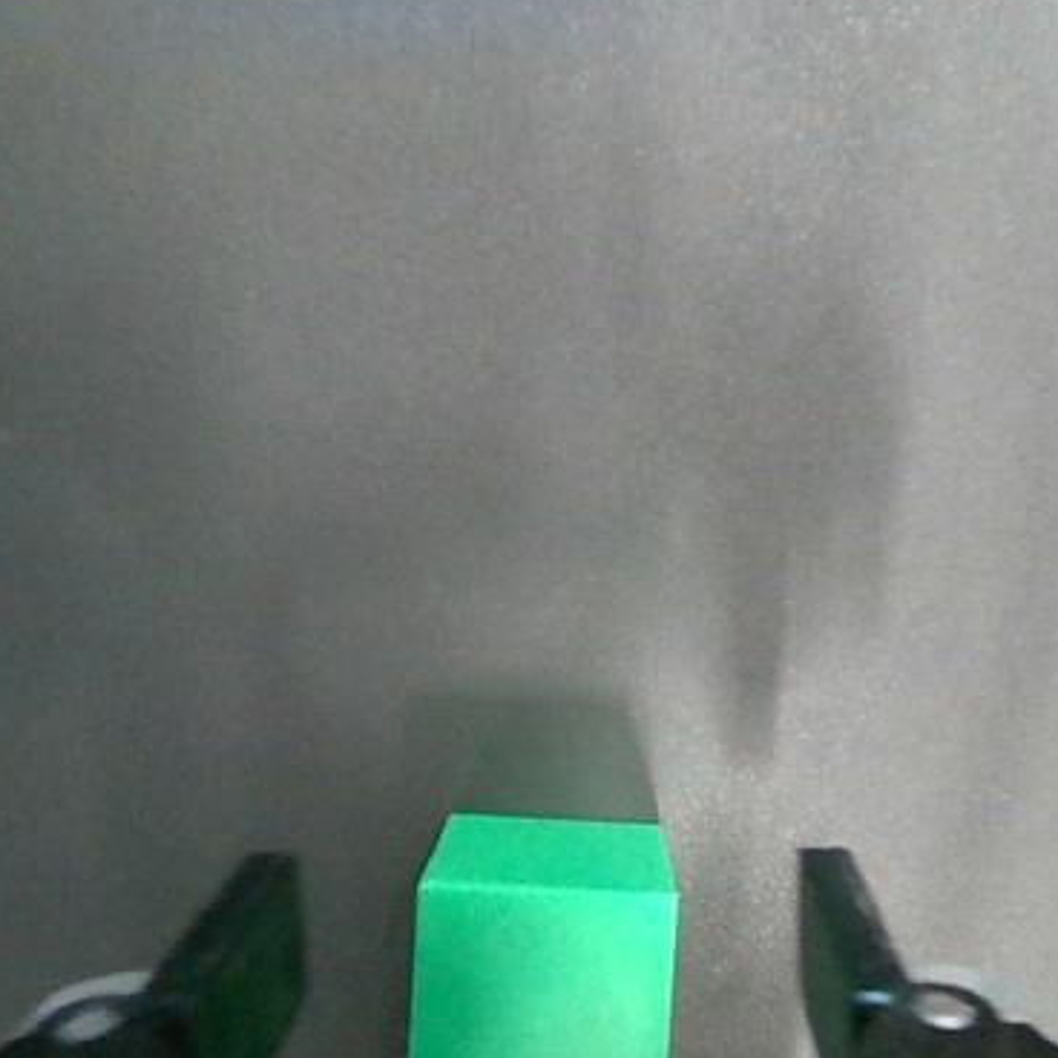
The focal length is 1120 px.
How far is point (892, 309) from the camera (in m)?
0.168
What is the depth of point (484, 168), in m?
0.162
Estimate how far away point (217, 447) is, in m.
0.168
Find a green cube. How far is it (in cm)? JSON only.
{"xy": [544, 915], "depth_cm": 13.1}
